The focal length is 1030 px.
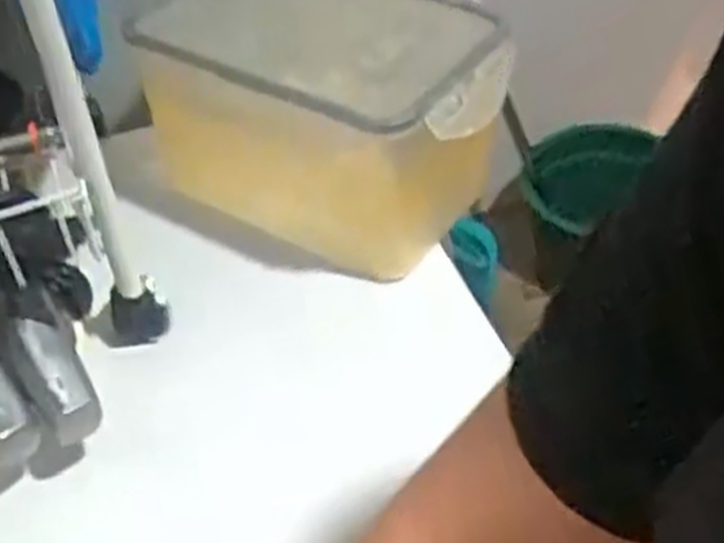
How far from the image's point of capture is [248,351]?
635 millimetres

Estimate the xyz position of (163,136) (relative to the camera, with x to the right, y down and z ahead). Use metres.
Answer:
(-0.122, -0.083, 0.629)

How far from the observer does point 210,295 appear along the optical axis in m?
0.610

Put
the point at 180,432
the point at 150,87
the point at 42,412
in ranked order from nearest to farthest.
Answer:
the point at 42,412
the point at 150,87
the point at 180,432

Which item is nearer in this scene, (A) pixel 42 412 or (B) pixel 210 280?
(A) pixel 42 412

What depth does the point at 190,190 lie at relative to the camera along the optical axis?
2.113ft

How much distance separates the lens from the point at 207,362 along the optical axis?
0.631 metres

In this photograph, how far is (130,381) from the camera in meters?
0.615

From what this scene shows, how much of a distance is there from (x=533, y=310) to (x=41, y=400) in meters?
1.369

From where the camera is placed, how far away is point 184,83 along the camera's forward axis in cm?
56.1

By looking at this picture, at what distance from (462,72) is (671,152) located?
258mm

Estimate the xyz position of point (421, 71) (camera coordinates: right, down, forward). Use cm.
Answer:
(2.9, -9.9, 50.7)

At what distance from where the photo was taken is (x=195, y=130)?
23.55 inches

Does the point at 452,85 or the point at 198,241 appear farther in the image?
the point at 198,241

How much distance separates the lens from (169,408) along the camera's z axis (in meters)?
0.636

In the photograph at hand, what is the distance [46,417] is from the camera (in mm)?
475

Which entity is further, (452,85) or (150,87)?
(150,87)

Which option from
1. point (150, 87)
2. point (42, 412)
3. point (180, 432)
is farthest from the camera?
point (180, 432)

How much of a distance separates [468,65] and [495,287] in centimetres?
120.5

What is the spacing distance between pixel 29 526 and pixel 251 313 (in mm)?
188

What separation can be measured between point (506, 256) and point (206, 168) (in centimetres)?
110.4

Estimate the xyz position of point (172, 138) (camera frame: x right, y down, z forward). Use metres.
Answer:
(-0.114, -0.080, 0.618)

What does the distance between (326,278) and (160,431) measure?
0.149m
